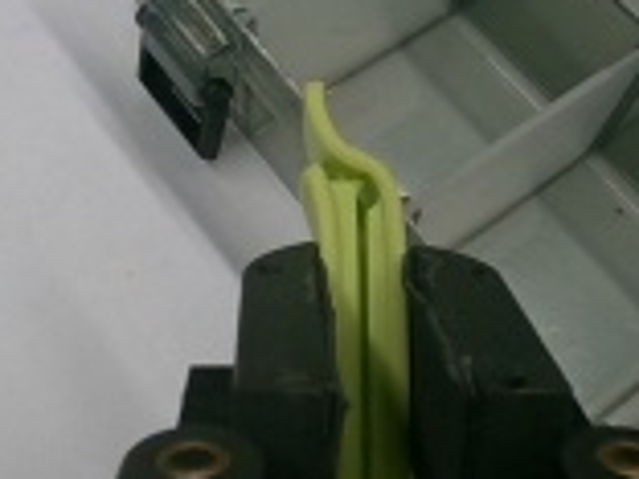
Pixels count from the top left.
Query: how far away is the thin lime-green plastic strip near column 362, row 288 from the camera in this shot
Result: It's about 8.9 cm away.
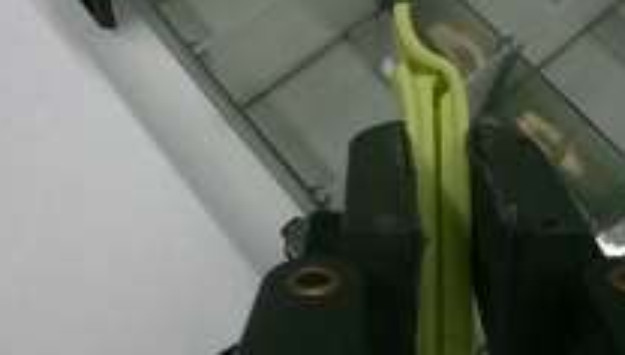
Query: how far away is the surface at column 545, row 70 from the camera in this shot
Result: It's about 20.1 cm away.
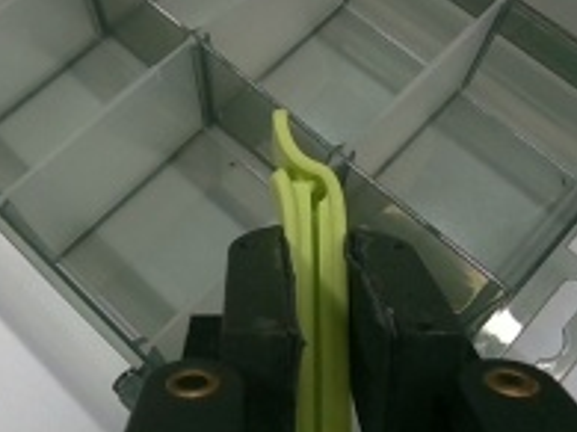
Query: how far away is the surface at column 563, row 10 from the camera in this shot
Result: It's about 21.7 cm away.
